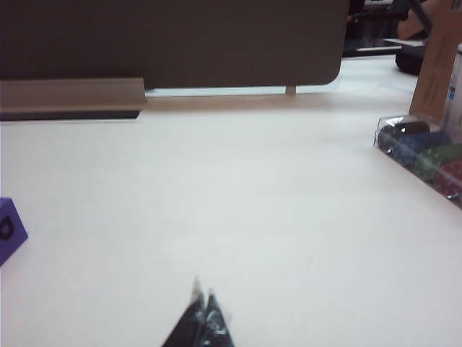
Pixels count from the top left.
Query: Robot, is the purple block near (13, 234) under 9 in from your finger tips?
Result: no
